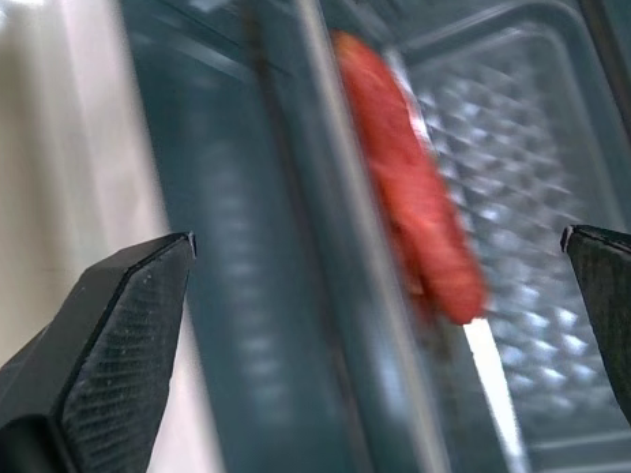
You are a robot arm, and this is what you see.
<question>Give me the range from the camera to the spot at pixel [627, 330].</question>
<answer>Close to 8.1 centimetres.</answer>
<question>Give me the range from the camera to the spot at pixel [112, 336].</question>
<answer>Close to 6.8 centimetres.</answer>
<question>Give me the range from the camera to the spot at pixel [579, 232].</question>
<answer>Close to 9.9 centimetres.</answer>
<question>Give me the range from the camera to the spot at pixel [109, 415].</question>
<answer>Close to 6.7 centimetres.</answer>
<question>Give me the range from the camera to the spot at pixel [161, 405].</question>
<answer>Close to 8.2 centimetres.</answer>
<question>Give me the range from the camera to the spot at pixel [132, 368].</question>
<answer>Close to 7.3 centimetres.</answer>
